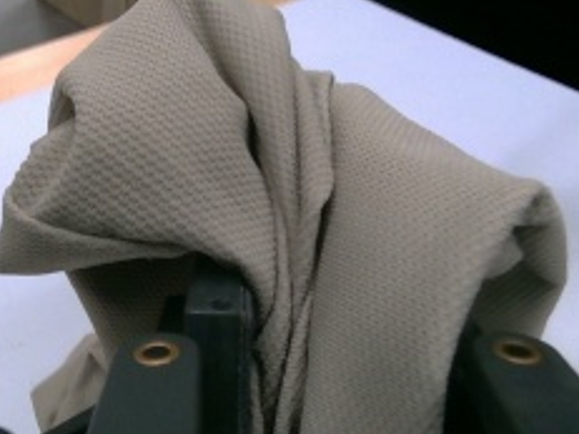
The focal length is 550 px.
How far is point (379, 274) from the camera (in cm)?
8.0
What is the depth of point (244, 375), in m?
0.08
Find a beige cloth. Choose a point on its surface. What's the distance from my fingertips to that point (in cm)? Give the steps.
Where the fingertips would meet: pixel (294, 272), depth ~ 11.4 cm
Beige cloth: pixel (216, 154), depth ~ 8.5 cm
Ahead = object depth - fingertip depth = 8.5 - 11.4 = -2.9 cm
Right of the fingertips ~ -1.5 cm
Down from the fingertips ~ -2.0 cm
Distance = sqrt(ahead**2 + right**2 + down**2) = sqrt((-2.9)**2 + (-1.5)**2 + (-2.0)**2) = 3.8 cm
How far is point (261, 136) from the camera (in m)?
0.09
